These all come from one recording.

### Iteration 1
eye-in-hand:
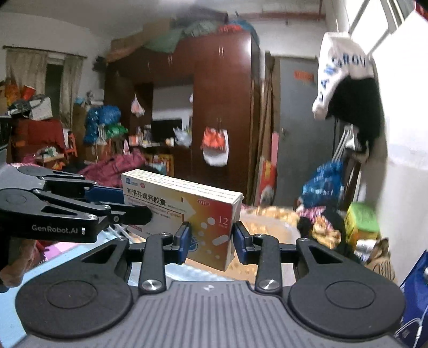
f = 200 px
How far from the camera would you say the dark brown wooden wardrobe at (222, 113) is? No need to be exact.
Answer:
8 feet

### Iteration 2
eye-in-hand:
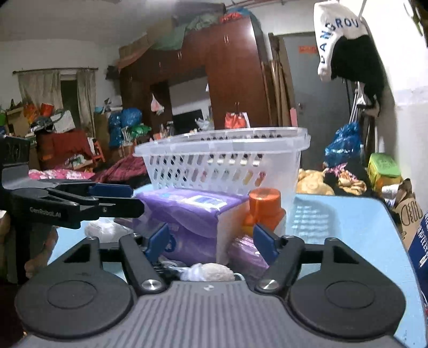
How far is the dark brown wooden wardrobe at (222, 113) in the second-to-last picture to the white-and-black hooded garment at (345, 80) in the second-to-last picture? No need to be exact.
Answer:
5 feet
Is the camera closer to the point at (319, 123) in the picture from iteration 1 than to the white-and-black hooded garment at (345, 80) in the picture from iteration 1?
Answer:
no
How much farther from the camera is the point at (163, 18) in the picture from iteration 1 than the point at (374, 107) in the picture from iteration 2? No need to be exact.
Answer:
5 feet
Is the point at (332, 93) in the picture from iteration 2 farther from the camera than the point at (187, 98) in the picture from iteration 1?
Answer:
no
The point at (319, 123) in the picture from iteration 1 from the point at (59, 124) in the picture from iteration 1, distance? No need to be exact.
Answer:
13 feet
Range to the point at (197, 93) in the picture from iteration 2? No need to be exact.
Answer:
10 feet
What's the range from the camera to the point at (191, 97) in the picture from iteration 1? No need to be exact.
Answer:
9 feet
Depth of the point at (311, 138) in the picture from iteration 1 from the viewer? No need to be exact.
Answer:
8 feet
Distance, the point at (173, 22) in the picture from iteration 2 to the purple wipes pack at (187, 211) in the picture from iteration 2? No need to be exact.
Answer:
11 feet
